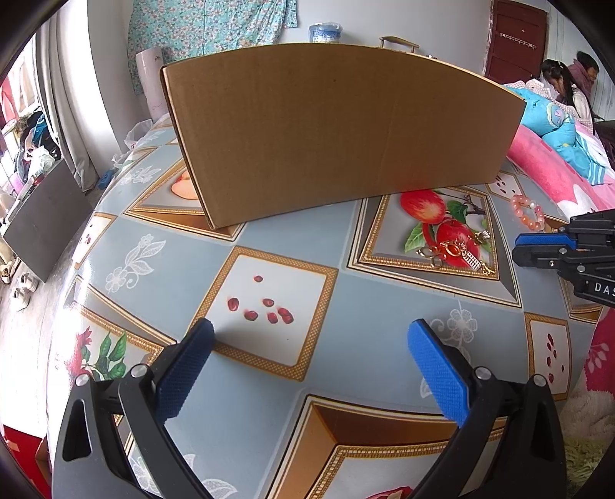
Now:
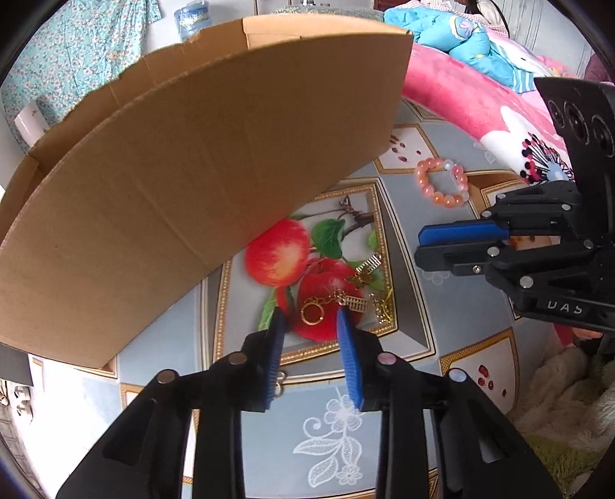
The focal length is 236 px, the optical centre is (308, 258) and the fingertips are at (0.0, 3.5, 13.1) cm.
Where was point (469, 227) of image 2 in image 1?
[549, 236]
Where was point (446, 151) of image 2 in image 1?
[531, 197]
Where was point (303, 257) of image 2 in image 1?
[441, 213]
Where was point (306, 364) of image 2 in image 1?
[438, 275]
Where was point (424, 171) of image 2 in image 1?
[517, 201]
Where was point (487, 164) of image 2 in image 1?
[558, 215]
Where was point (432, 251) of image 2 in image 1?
[524, 248]
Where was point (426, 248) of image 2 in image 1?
[520, 246]
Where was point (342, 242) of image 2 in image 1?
[466, 216]
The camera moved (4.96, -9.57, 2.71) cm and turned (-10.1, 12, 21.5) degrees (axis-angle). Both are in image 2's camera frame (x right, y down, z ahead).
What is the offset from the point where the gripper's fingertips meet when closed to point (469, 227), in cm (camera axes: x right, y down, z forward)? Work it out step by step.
In image 1: (549, 236)
Lens distortion: too large to triangulate
Depth by eye ≈ 11.6 cm
Right of the camera ≈ 9.6 cm
Down from the camera ≈ -1.9 cm
Offset = (right, down, depth) - fingertips = (9.6, -1.9, 11.6) - (0.0, 3.5, 13.1) = (9.6, -5.4, -1.5) cm
Would the fingertips close on that exact spot? no
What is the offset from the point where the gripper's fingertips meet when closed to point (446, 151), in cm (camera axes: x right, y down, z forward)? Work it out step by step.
In image 1: (531, 197)
Lens distortion: too large to triangulate
Depth by eye ≈ 18.2 cm
Right of the camera ≈ 13.3 cm
Down from the camera ≈ -10.4 cm
Offset = (right, down, depth) - fingertips = (13.3, -10.4, 18.2) - (0.0, 3.5, 13.1) = (13.3, -13.9, 5.1) cm
Would the fingertips close on that exact spot? no
